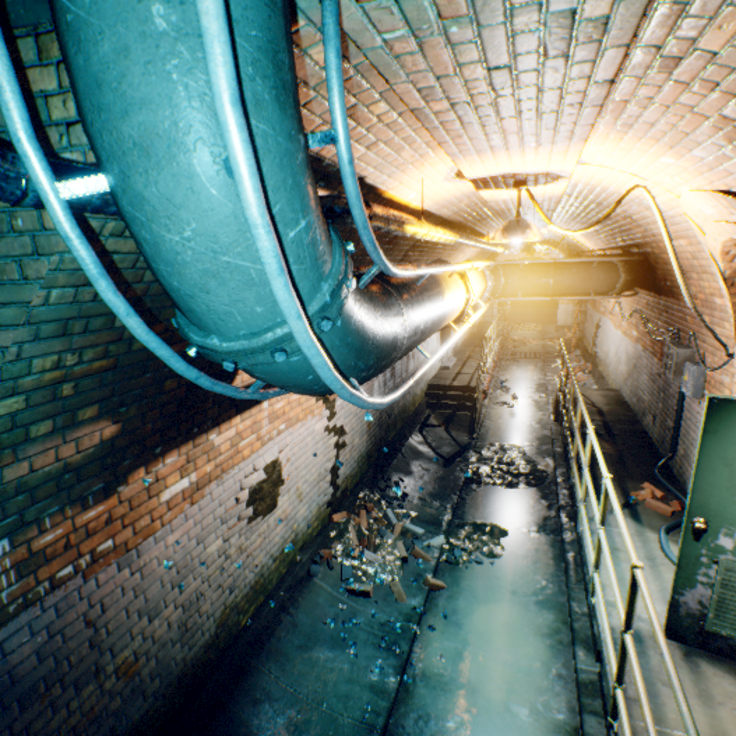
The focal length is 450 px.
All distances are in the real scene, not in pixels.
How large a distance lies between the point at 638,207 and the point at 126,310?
17.1 feet

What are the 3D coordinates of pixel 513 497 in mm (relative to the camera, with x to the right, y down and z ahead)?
(2584, 2338, 7859)

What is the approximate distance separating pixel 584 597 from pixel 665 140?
493 cm

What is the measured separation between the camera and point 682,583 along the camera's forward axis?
348 cm

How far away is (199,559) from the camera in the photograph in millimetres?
3607

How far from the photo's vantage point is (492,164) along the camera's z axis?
323 centimetres

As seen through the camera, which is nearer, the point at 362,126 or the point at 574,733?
the point at 362,126

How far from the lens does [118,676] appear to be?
2.89 m

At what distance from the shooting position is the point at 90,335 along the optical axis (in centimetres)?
227

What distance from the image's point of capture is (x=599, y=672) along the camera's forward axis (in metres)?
4.14

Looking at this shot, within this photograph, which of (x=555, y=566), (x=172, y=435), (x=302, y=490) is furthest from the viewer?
(x=555, y=566)

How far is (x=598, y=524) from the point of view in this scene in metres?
3.99

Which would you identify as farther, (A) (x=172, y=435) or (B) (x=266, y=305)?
(A) (x=172, y=435)

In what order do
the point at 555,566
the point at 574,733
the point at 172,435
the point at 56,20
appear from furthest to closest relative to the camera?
the point at 555,566 → the point at 574,733 → the point at 172,435 → the point at 56,20

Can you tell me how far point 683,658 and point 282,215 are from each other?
14.8ft

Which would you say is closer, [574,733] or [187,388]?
[187,388]

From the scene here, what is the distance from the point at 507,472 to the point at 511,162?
264 inches

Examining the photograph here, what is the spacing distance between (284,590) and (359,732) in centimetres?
153

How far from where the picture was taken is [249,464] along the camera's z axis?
13.8 ft

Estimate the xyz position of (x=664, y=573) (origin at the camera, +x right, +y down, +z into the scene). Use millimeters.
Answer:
(2991, 2088, 4419)

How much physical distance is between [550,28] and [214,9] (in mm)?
1099

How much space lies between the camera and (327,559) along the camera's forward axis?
555 cm

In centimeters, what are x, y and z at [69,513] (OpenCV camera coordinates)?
(-170, 83, 250)
